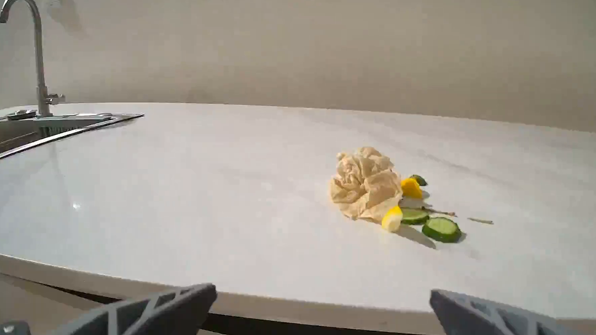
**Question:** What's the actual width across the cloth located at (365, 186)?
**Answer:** 59 mm

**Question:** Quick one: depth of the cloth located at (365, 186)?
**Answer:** 264 mm

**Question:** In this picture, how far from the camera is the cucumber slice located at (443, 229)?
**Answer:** 226 mm

